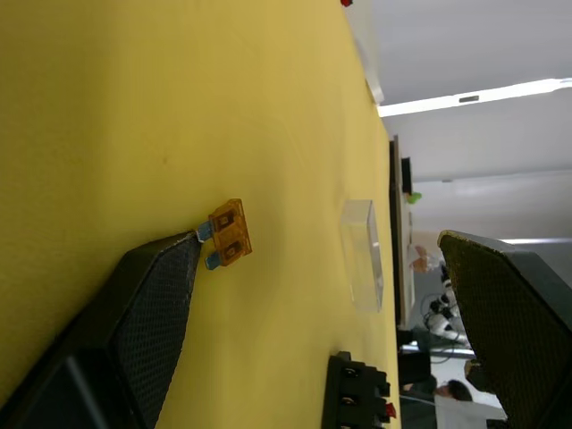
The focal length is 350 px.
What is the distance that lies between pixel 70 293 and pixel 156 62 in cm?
6.1

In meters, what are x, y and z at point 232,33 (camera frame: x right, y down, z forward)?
(-0.020, -0.067, 0.131)

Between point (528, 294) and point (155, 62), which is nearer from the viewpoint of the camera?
point (528, 294)

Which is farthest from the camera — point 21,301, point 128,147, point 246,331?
point 246,331

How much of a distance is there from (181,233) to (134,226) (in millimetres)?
15

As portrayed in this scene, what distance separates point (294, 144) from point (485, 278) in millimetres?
132

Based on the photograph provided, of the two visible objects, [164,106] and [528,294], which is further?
[164,106]

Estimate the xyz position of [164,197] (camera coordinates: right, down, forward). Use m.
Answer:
(-0.032, -0.005, 0.093)

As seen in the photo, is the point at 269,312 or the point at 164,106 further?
the point at 269,312

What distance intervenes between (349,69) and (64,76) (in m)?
0.339

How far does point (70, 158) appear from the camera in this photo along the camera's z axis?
0.069m

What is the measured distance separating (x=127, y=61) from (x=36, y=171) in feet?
0.116

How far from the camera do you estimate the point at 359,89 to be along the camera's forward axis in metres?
0.423

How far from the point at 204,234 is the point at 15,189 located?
1.98 inches

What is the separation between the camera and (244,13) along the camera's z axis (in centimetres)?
14.1

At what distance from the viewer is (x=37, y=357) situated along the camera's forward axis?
6.2 centimetres

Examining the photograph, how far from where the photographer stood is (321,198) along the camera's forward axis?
9.43 inches

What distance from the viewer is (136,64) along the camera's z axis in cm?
8.6

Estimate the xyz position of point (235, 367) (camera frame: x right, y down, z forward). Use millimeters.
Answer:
(-16, 51, 117)

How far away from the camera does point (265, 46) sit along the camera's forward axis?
0.523 ft

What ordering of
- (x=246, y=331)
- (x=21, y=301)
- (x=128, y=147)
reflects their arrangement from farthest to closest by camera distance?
(x=246, y=331), (x=128, y=147), (x=21, y=301)

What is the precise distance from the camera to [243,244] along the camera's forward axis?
0.113m

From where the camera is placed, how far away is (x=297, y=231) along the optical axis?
0.189 m
